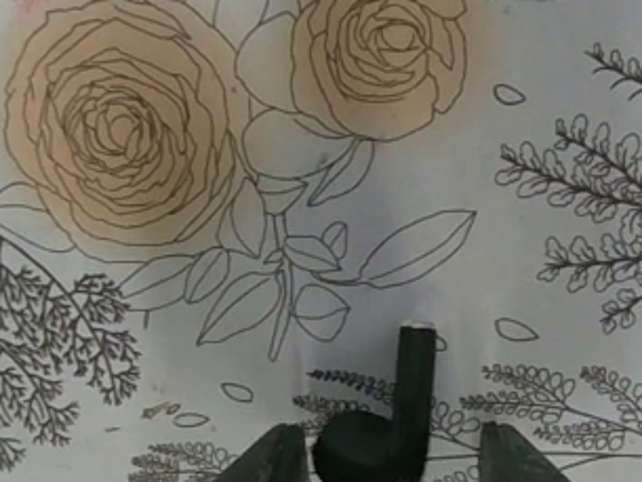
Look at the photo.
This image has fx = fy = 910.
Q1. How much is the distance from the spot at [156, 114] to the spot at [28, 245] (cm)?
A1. Straight line: 3.2 centimetres.

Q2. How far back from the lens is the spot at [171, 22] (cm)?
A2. Roughly 14.2 centimetres from the viewpoint.

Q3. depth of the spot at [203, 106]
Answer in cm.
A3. Approximately 14.4 centimetres.

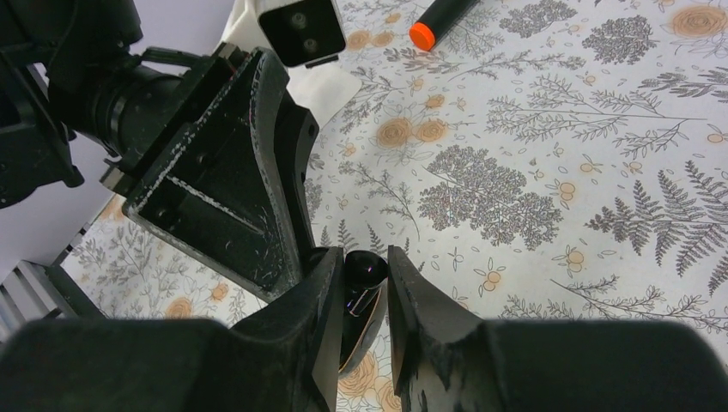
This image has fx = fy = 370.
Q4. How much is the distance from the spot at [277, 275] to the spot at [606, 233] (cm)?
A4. Straight line: 24.9 centimetres.

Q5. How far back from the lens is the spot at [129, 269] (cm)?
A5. Roughly 46.1 centimetres from the viewpoint.

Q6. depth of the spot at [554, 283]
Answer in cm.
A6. Approximately 27.4 centimetres.

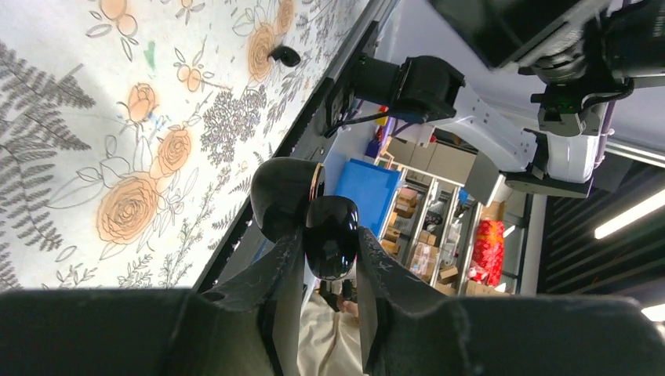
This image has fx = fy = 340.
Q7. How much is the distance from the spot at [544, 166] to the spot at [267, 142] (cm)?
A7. Straight line: 44.6 centimetres.

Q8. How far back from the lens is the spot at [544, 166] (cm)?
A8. Roughly 52.6 centimetres from the viewpoint.

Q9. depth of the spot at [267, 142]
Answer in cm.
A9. Approximately 31.6 centimetres.

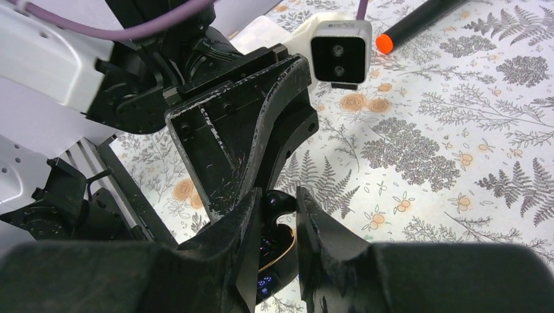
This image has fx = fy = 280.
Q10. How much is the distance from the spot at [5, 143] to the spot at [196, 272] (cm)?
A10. Straight line: 39.1 centimetres.

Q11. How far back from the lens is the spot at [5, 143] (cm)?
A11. Roughly 30.7 centimetres from the viewpoint.

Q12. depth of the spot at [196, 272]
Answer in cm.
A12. Approximately 4.4 centimetres.

